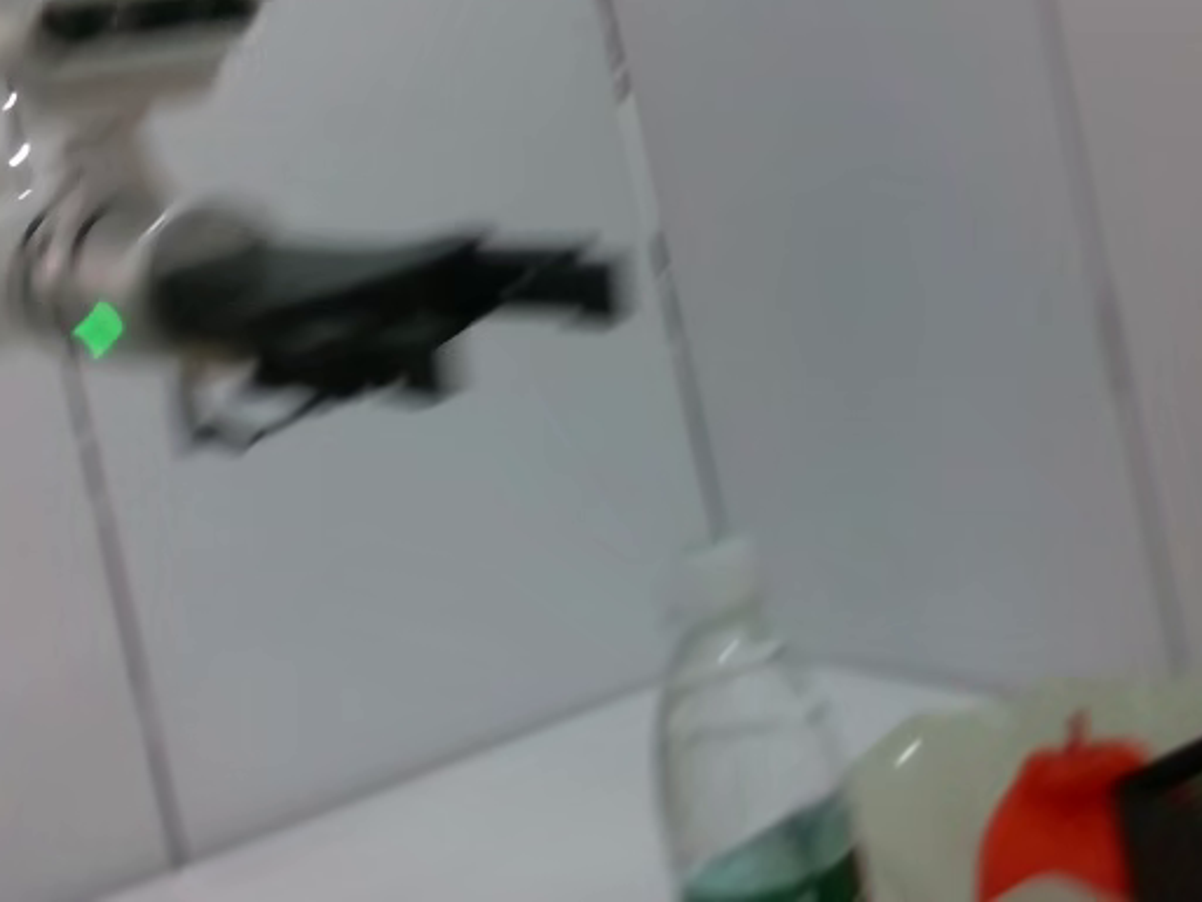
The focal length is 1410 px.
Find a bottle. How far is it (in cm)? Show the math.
Pixel: (760, 830)
Edge pixels: (658, 744), (828, 714)
Size in pixels = sqrt((828 - 658)^2 + (744 - 714)^2) = 173 px
Real size ≈ 5.4 cm
Distance = focal length * real size / size in pixels = 1410 * 5.4 / 173 = 44.0 cm
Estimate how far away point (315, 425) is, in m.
0.909
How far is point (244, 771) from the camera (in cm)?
88.3
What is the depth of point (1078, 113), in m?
0.670
